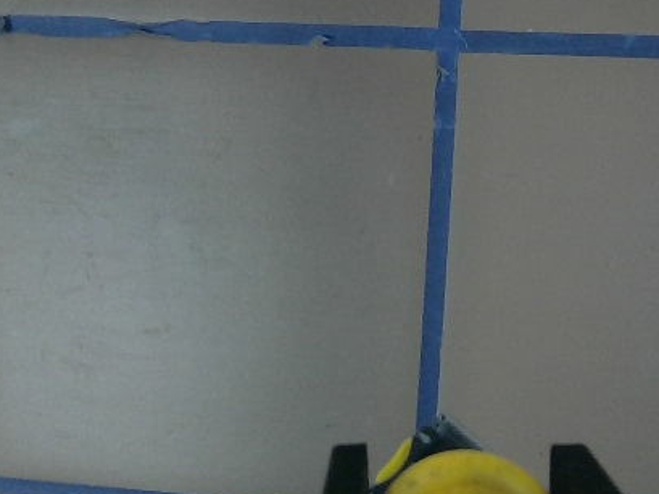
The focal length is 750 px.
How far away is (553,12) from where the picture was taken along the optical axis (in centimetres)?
32.7

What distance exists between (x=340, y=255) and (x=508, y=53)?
124mm

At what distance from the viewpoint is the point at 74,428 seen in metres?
0.412

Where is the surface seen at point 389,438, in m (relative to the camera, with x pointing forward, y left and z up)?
(0.379, -0.030, -0.096)

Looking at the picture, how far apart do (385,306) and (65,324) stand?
0.166m

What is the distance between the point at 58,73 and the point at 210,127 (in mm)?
80

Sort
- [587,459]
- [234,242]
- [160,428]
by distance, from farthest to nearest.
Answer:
[160,428] → [234,242] → [587,459]

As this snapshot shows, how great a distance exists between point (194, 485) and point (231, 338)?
0.272ft

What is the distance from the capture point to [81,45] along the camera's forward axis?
374 millimetres

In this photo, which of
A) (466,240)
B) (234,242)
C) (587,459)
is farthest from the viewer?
(234,242)

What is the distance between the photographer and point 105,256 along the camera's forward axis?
391 mm

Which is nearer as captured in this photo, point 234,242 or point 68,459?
point 234,242

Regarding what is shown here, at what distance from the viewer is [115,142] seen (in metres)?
0.379

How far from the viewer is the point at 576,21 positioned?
32.6 cm

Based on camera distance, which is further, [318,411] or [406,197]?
[318,411]

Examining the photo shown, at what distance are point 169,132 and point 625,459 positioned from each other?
0.899 ft

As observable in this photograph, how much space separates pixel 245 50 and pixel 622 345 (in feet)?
0.748

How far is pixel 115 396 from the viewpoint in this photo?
404mm

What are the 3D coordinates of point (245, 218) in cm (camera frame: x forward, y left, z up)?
(37.3, 4.1, 1.4)

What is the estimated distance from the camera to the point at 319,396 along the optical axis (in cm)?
38.2

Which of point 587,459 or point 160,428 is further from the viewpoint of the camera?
point 160,428

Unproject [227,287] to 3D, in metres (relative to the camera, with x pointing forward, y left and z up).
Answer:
(0.381, 0.050, -0.020)

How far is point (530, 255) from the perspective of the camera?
0.349 metres
